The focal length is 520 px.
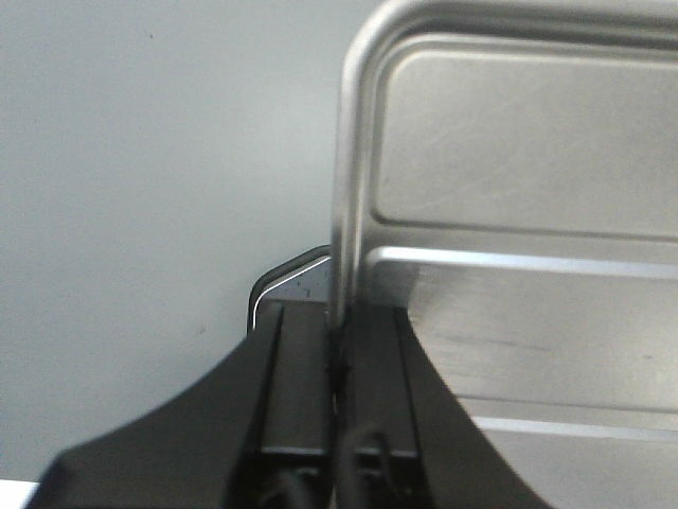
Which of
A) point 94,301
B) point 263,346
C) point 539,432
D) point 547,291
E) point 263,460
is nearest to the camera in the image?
point 263,460

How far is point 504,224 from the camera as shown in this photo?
112 millimetres

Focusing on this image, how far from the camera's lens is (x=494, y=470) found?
0.067 meters

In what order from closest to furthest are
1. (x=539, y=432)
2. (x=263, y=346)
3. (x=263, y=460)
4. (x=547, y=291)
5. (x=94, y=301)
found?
(x=263, y=460)
(x=263, y=346)
(x=547, y=291)
(x=539, y=432)
(x=94, y=301)

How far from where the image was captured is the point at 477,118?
0.113m

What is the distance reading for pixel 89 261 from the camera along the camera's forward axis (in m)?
0.983

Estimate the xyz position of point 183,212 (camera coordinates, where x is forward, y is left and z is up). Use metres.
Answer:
(0.876, 0.240, 0.031)

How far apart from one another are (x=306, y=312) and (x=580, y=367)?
72mm

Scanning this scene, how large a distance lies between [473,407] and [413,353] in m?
0.053

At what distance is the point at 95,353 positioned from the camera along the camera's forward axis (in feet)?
3.277

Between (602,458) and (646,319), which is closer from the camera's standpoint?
(646,319)

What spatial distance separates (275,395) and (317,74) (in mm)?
906

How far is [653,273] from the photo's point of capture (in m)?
0.119

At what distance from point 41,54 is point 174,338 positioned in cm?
55.8

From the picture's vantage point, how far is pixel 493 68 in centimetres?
11.0

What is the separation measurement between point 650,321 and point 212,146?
0.853 m

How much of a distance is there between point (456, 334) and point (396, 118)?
0.053 m

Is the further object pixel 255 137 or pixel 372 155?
pixel 255 137

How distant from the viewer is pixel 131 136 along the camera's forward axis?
94.6 centimetres

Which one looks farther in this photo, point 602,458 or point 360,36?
point 602,458

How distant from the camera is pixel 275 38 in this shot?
0.906 m

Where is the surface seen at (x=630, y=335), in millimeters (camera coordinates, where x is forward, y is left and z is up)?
(127, -73, -25)

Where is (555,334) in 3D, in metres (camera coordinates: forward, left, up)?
(0.127, -0.055, -0.025)
